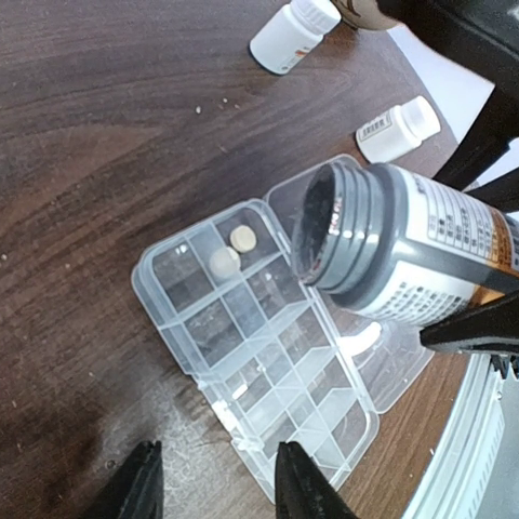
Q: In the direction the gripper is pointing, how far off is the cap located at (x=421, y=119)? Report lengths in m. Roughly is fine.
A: Approx. 0.17 metres.
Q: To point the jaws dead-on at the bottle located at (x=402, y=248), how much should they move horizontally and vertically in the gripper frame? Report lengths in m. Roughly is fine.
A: 0.05 metres right; 0.05 metres up.
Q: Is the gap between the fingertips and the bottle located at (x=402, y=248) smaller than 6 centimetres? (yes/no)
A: No.
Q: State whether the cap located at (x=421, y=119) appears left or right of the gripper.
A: Right.
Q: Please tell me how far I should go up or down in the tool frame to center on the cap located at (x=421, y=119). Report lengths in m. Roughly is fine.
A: 0.10 metres up.
